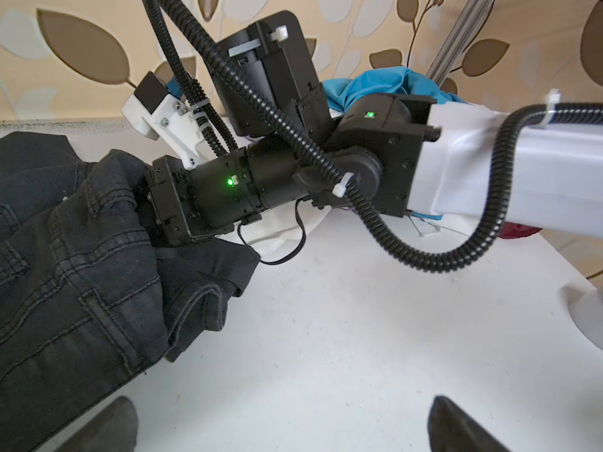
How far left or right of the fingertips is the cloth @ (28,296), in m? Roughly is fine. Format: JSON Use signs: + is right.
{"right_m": -0.17}
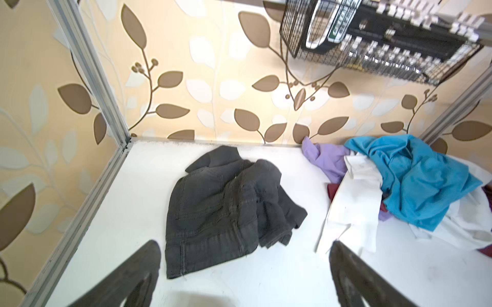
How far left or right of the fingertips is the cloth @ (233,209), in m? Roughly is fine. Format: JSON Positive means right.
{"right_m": -0.02}
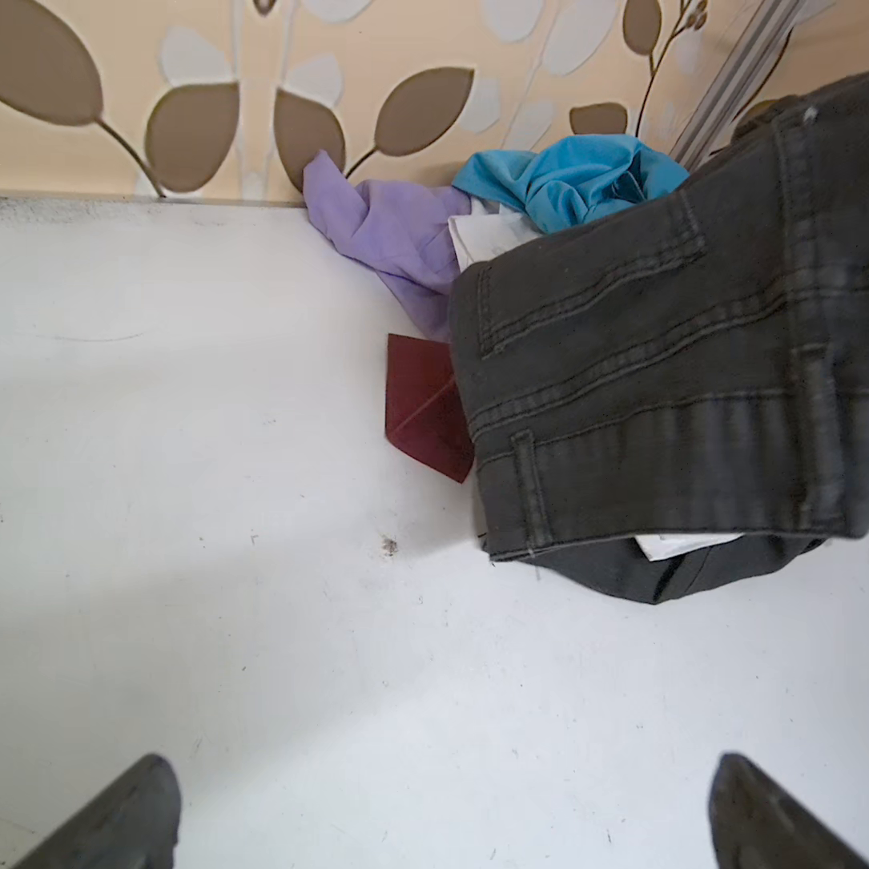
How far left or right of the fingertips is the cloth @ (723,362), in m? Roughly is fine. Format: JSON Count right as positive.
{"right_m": 0.14}
